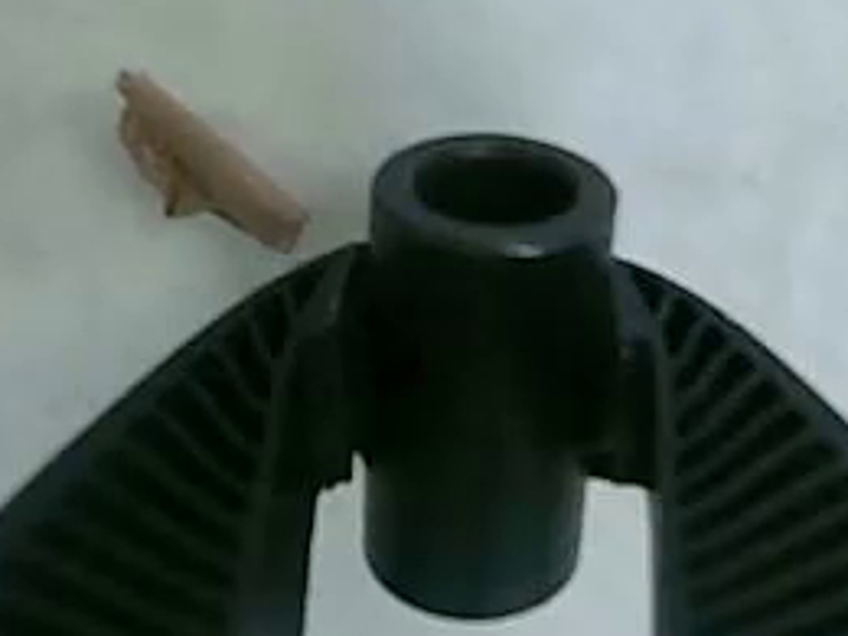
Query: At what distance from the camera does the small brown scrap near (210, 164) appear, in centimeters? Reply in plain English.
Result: The depth of the small brown scrap near (210, 164) is 13.9 centimeters.
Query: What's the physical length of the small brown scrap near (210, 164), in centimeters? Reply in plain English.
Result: A ruler laid along the small brown scrap near (210, 164) would read about 2.1 centimeters.
